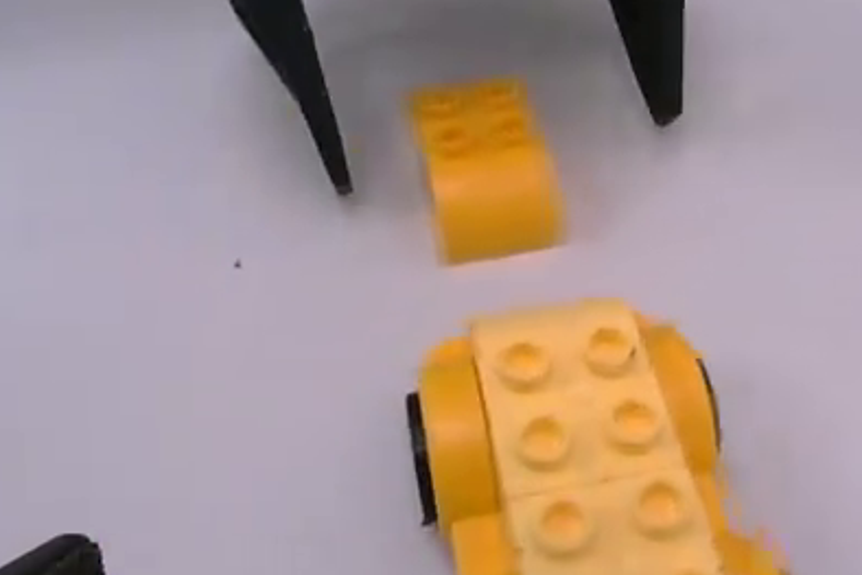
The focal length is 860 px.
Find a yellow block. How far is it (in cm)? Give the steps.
Location: (497, 204)
Endpoints: (429, 180), (547, 155)
Size in the image = sqrt((547 - 429)**2 + (180 - 155)**2) = 121 px
Actual size ~ 3.1 cm
Depth = focal length * actual size / size in the image = 860 * 3.1 / 121 = 22.0 cm
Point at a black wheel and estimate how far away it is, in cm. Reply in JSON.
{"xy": [414, 405], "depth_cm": 17.0}
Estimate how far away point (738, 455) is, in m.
0.191
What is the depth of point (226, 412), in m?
0.199
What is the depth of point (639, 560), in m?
0.136
